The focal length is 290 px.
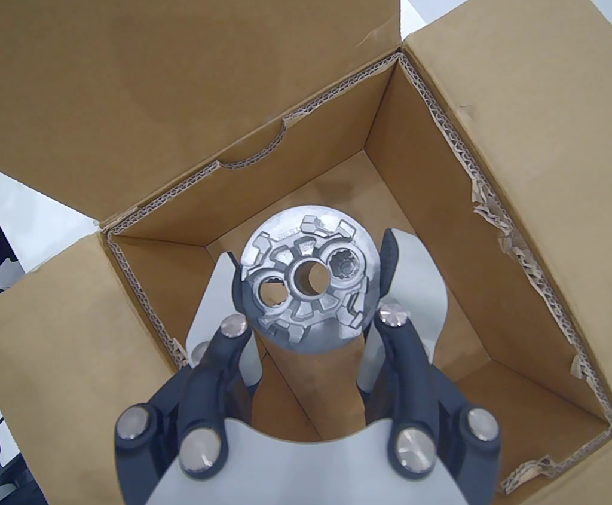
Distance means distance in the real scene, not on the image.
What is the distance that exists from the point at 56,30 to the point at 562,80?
270 mm

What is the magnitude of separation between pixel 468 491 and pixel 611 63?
0.880ft

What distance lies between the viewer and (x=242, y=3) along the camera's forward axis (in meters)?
0.116

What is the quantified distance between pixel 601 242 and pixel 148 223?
0.311 m

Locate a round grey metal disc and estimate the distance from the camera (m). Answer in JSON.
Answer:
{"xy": [290, 315], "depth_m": 0.119}

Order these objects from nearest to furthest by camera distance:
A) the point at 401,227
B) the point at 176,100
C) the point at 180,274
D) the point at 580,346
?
the point at 176,100, the point at 580,346, the point at 180,274, the point at 401,227

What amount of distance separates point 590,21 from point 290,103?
0.708ft

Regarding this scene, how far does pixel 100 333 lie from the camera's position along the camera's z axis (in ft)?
0.626

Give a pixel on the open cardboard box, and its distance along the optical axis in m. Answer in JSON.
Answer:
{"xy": [502, 121], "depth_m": 0.173}

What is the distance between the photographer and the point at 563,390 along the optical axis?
0.699 feet

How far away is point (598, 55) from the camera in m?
0.162

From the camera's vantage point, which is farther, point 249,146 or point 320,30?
point 249,146

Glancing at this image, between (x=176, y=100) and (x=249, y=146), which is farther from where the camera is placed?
(x=249, y=146)

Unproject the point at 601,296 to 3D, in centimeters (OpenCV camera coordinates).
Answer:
(19.4, 3.1, 17.1)

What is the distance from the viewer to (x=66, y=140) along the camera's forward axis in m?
0.133

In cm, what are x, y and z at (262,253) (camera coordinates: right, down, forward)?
(-1.9, 0.2, 12.6)

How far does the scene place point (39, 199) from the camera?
1.155 feet

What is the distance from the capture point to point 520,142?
0.567 ft

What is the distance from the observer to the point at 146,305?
20.0cm
